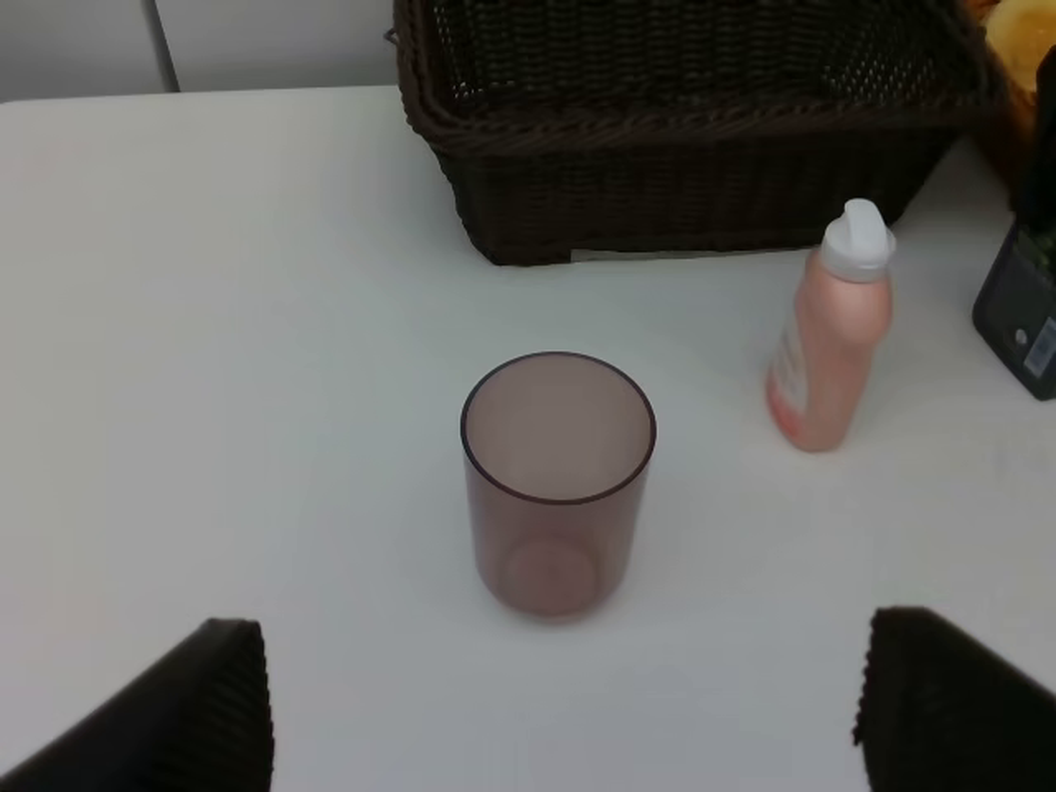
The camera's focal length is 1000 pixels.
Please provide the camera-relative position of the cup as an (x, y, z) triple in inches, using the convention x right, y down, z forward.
(0.5, 1.4, 16.3)
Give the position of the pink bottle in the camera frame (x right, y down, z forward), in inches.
(5.0, -0.9, 16.7)
